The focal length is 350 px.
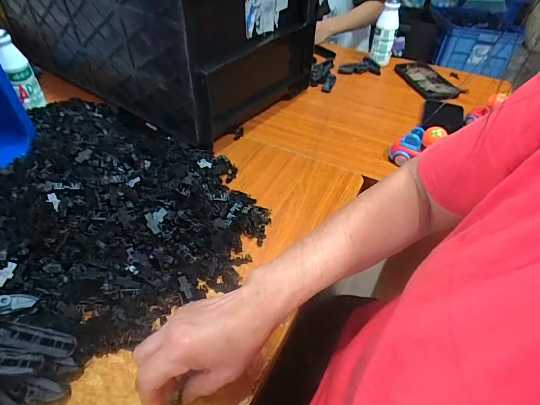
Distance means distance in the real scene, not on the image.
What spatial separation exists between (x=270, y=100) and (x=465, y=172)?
48.0cm

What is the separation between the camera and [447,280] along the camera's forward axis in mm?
246

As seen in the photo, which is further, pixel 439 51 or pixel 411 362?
pixel 439 51

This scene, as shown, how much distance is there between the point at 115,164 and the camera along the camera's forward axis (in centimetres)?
48.4

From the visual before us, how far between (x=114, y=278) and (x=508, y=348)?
35.6 centimetres

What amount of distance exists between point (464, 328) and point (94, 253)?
0.368 m

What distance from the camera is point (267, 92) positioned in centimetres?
68.4

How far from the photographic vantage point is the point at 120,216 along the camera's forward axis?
1.405ft

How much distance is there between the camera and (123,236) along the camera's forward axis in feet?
1.375

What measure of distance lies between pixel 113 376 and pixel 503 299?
1.137 ft

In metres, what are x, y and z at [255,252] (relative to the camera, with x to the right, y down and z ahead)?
(-0.020, 0.066, 0.463)

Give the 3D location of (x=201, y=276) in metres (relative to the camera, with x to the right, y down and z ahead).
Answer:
(-0.083, 0.089, 0.425)

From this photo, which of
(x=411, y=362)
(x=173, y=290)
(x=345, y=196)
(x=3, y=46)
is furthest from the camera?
(x=3, y=46)

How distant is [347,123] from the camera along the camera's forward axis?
0.699 meters

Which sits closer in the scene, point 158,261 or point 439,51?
point 158,261

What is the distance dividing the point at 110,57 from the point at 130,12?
127 mm

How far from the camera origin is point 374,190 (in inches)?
14.92

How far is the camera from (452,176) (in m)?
0.319

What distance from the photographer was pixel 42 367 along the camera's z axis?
0.329 m

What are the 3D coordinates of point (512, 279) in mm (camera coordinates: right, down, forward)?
(142, 45, 207)

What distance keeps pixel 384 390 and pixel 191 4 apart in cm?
48.9

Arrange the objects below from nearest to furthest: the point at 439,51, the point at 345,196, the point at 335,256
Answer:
the point at 335,256, the point at 345,196, the point at 439,51
